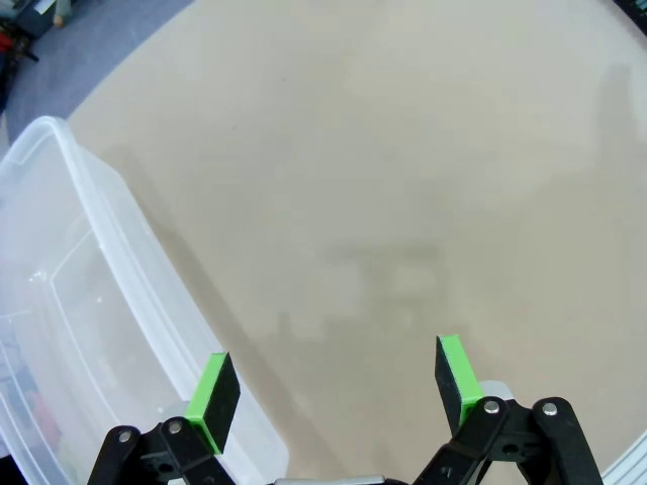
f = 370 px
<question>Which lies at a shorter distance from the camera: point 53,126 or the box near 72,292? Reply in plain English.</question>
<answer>The nearer one is point 53,126.</answer>
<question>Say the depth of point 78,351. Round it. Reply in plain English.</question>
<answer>Close to 12 inches.</answer>
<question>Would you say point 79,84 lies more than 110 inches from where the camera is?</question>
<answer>no</answer>
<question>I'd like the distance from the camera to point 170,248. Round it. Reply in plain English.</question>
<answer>11 inches from the camera.</answer>
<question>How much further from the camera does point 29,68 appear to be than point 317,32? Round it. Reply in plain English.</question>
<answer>Approximately 45 inches.</answer>
